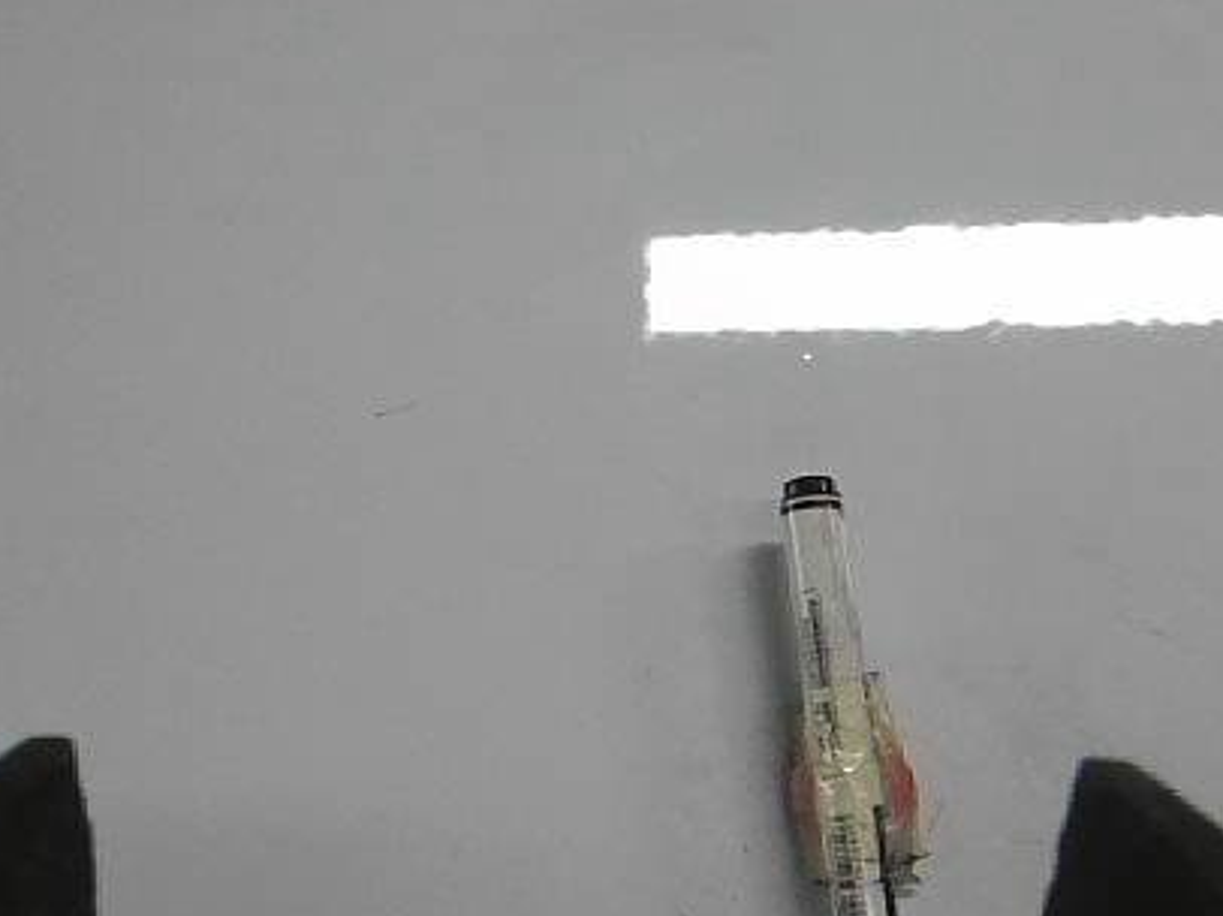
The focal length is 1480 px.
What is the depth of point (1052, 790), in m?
0.367
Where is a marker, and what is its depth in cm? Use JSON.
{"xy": [847, 766], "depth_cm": 34.5}
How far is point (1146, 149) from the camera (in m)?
0.427
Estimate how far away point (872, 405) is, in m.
0.400
